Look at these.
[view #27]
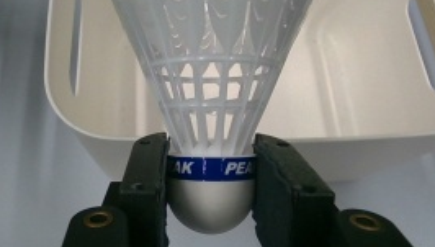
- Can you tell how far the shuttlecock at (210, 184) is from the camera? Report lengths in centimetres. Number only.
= 8.1
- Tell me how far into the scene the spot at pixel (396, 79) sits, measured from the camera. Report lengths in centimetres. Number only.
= 30.6
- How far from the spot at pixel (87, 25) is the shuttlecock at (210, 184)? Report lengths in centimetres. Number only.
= 21.9
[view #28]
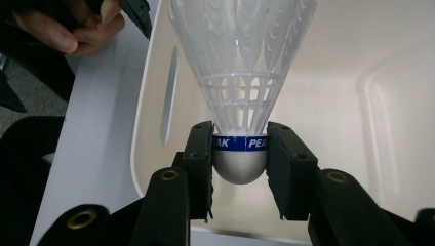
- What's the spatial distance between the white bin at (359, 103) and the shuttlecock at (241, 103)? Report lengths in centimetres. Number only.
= 26.0
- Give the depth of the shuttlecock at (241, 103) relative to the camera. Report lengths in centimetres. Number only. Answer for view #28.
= 7.6
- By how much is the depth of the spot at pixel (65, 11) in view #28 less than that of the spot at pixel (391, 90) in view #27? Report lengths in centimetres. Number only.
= 11.2
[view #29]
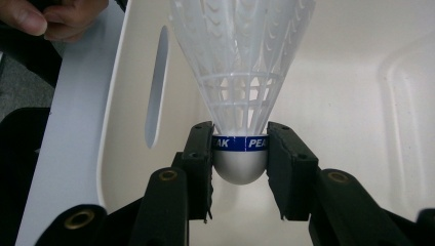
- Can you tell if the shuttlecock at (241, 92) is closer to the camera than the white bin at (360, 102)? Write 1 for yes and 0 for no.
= 1
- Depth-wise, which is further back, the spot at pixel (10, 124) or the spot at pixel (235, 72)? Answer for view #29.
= spot at pixel (10, 124)
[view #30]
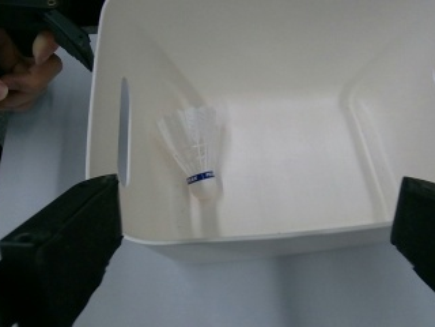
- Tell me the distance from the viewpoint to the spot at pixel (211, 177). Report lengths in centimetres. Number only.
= 28.2
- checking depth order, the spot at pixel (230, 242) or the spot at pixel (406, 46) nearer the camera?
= spot at pixel (230, 242)
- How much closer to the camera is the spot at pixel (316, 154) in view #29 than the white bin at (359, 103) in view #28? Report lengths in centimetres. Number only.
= 4.6
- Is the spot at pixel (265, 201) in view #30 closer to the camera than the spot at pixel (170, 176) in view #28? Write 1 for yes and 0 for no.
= 0
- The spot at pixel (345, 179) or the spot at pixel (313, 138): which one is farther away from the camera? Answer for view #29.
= spot at pixel (313, 138)
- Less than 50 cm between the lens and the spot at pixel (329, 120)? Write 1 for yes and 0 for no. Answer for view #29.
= 1
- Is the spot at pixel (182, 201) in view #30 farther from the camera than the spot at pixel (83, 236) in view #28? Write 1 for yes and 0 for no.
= 1
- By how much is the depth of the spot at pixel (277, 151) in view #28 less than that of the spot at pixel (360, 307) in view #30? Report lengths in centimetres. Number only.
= 16.8
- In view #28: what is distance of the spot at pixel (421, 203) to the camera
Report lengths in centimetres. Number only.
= 23.1
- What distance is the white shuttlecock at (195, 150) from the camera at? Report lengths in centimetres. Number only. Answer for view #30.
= 27.4
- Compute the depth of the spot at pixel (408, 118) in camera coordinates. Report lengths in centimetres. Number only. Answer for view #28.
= 24.2
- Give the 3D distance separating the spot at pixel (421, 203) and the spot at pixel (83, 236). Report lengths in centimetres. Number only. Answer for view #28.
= 30.9
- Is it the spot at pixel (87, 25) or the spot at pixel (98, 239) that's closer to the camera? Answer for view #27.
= spot at pixel (98, 239)
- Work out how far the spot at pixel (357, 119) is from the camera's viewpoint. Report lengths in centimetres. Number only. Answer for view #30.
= 31.8
